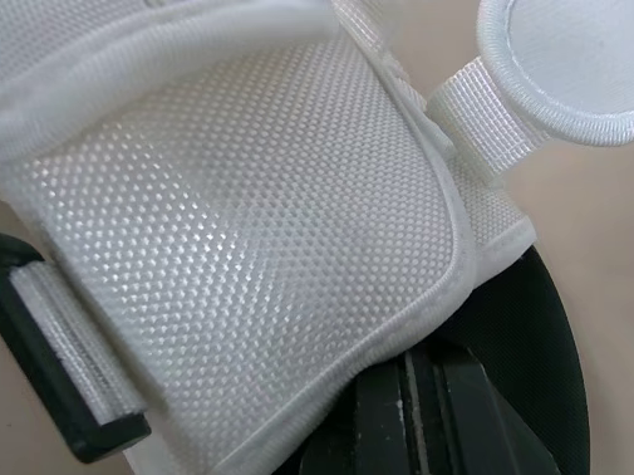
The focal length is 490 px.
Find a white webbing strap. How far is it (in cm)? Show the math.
Position in the image: (91, 363)
Opposite edges: (30, 264), (123, 415)
Size in the image = sqrt((123 - 30)**2 + (415 - 264)**2) = 177 px
Actual size ~ 2.3 cm
Depth = focal length * actual size / size in the image = 490 * 2.3 / 177 = 6.4 cm
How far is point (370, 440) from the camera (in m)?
0.060
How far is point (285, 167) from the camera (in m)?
0.074
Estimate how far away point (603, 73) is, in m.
0.091
